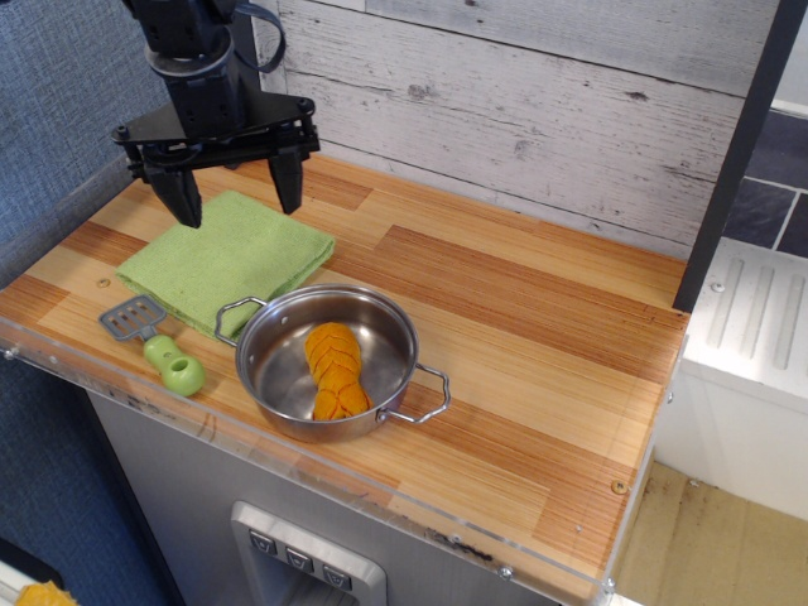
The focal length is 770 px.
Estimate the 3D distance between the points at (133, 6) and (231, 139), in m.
0.09
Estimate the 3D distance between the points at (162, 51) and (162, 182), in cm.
7.6
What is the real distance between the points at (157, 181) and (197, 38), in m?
0.09
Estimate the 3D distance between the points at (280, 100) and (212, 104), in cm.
4.0
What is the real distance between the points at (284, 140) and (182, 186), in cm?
6.1
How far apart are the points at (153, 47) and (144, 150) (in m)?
0.07
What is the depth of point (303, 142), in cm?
40.5
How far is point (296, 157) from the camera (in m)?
0.40
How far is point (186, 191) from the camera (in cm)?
41.6
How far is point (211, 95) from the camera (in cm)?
36.4
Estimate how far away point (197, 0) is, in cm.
32.5
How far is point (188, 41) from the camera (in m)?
0.34
